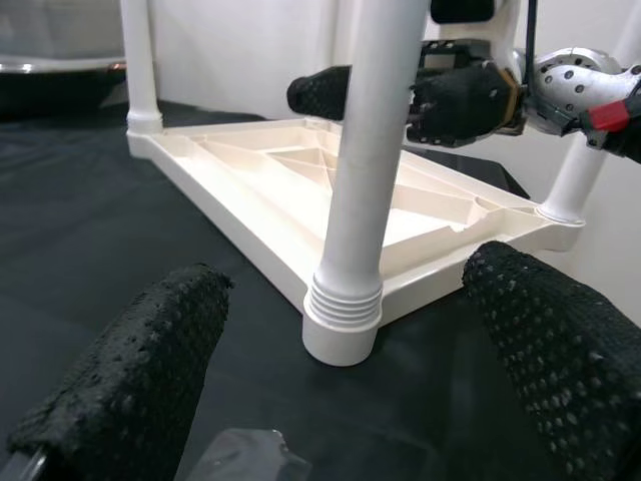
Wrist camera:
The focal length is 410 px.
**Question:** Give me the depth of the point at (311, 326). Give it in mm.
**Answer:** 259

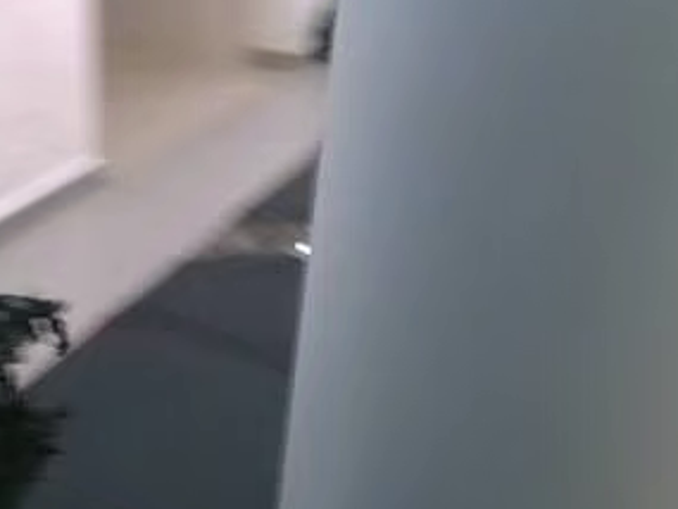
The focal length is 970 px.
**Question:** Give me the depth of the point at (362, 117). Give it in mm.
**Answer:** 63

